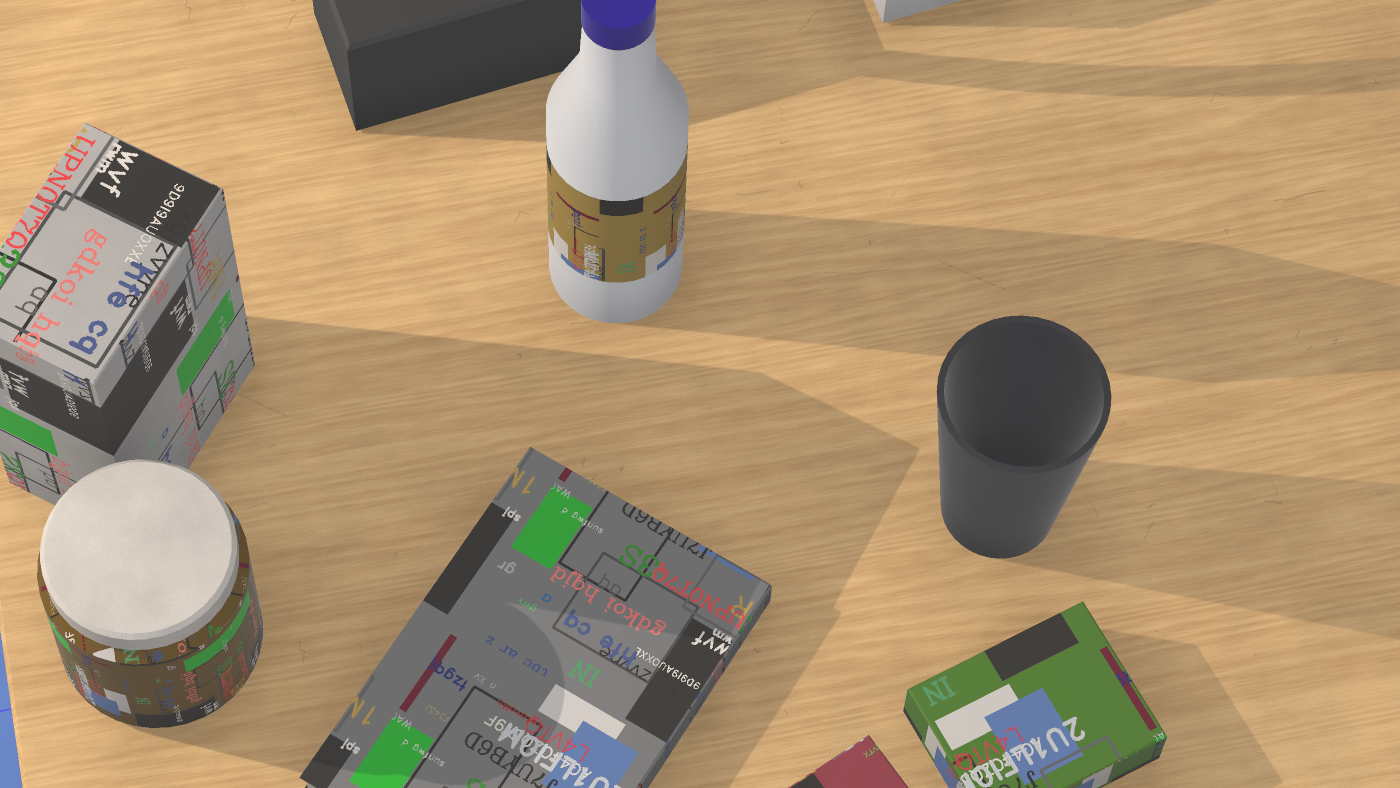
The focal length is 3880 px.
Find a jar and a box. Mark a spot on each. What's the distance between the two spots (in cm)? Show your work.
Jar: at (150, 593), depth ≈ 156.5 cm
Box: at (1037, 712), depth ≈ 163.0 cm
Difference in the image plane ≈ 36.7 cm
Depth difference = 163.0 - 156.5 = 6.5 cm
Straight-line distance = √(difference in the image plane² + depth difference²) = √(36.7² + 6.5²) = 37.3 cm
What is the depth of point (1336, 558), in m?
1.693
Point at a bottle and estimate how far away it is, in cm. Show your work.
Location: (616, 168)
Opposite edges: (547, 161), (686, 161)
Span in the image = 686 - 547 = 139 px
Actual span ≈ 5.8 cm
Depth = focal length × actual span / span in the image = 3880 × 5.8 / 139 = 161.9 cm
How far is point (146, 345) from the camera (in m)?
1.571
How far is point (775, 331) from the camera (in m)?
1.734
